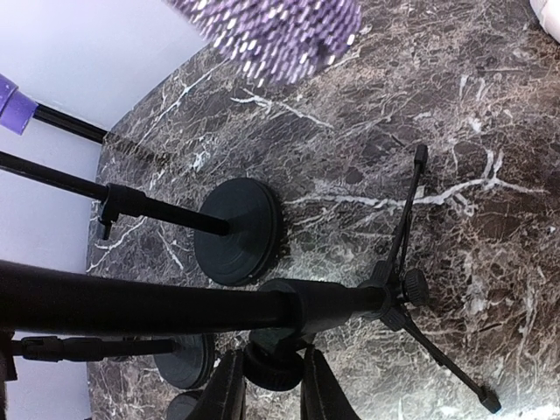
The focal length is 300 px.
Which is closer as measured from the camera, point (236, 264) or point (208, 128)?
point (236, 264)

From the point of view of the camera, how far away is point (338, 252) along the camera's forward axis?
0.24 m

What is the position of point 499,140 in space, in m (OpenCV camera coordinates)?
(0.174, -0.054, 0.180)

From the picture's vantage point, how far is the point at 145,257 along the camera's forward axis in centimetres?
41.6

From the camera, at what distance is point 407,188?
0.720 feet

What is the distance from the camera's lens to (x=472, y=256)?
178 millimetres

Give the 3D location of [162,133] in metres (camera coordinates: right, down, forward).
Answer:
(-0.185, -0.130, 0.473)

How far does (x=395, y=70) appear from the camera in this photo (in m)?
0.25

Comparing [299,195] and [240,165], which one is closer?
[299,195]

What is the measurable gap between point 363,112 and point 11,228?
698 mm

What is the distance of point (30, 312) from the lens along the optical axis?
0.120ft

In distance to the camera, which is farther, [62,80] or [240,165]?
[62,80]

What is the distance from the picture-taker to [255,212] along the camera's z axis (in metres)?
0.28

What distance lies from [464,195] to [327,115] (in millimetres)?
150

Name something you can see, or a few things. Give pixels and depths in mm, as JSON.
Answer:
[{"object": "pole", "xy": [175, 302], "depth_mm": 59}, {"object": "round black knob", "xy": [273, 373], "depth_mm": 83}]

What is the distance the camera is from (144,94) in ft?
2.00

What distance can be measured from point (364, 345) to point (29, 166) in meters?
0.28

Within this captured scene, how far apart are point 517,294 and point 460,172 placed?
0.327ft
